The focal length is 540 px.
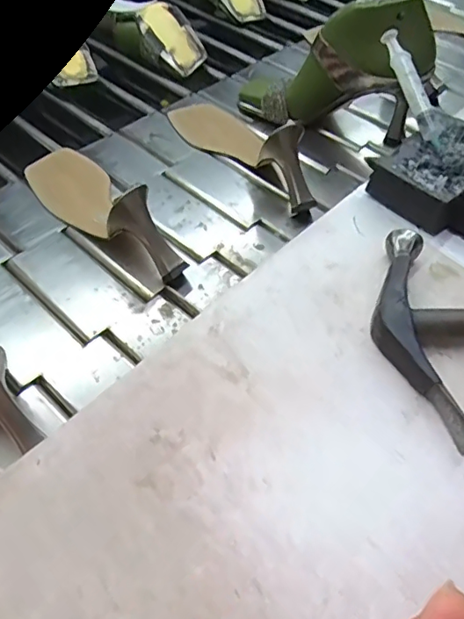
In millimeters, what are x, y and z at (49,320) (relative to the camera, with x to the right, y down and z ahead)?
(-152, 9, 450)

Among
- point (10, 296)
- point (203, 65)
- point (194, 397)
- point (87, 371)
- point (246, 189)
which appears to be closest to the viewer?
point (194, 397)

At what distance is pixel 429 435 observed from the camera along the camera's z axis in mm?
334

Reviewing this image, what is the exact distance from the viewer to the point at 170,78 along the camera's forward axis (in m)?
0.709

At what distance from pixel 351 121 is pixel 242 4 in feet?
1.021

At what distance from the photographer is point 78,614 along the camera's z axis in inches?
10.49

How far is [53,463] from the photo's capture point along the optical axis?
0.314m

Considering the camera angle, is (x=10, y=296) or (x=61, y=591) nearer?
(x=61, y=591)

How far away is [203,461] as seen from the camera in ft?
1.043

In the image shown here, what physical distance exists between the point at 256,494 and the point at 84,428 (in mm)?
110

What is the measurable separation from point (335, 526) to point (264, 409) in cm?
7.9

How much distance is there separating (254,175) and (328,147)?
0.419ft

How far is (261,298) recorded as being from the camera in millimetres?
400

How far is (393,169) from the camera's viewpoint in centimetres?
44.9

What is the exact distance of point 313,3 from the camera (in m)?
0.913

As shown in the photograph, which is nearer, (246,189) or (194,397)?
(194,397)

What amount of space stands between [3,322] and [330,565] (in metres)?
0.314

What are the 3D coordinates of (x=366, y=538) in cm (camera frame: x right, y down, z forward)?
(7.4, 12.6, 29.7)

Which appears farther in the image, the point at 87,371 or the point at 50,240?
the point at 50,240

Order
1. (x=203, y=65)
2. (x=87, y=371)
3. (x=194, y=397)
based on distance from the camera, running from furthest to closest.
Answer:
(x=203, y=65), (x=87, y=371), (x=194, y=397)

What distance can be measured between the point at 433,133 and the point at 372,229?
11.1 centimetres

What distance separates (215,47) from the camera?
2.521 feet

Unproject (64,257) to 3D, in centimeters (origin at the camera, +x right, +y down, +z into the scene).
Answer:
(-15.4, -4.8, 49.5)
